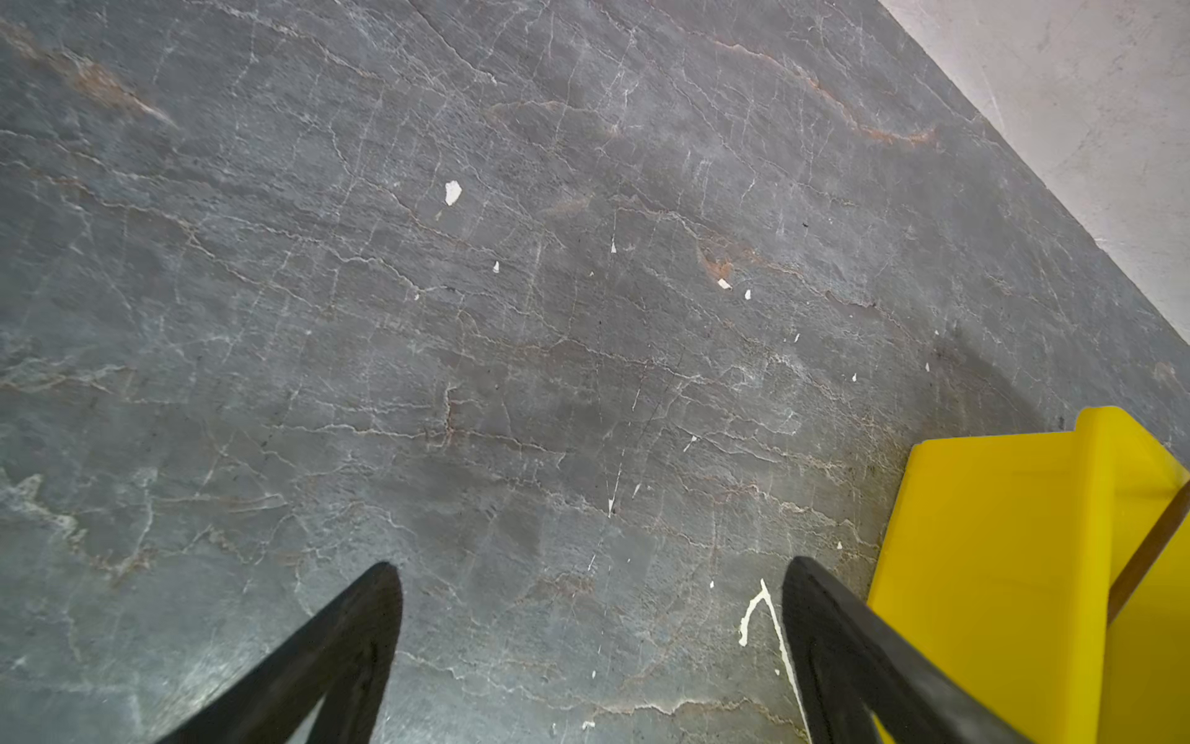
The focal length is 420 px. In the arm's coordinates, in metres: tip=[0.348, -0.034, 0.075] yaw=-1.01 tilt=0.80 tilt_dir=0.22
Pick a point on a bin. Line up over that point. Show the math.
Bin: at (998, 546)
Going straight down, the gripper lands at: (533, 552)
Gap right in the picture ~ 0.171 m
Gap up in the picture ~ 0.000 m
Picture right, in the arm's axes = (cos(yaw), sin(yaw)) = (cos(-1.01), sin(-1.01)) = (0.532, -0.847)
Picture up, in the arm's axes = (-sin(yaw), cos(yaw)) = (0.847, 0.532)
Move = gap right * picture right + gap up * picture up = 0.171 * (0.532, -0.847) + 0.000 * (0.847, 0.532) = (0.091, -0.145) m
New position = tip + move = (0.348, -0.034) + (0.091, -0.145) = (0.439, -0.179) m
Length of the move = sqrt(0.091**2 + (-0.145)**2) = 0.171 m
Lined up before the move (within 0.02 m)? 0.171 >= 0.02, so no
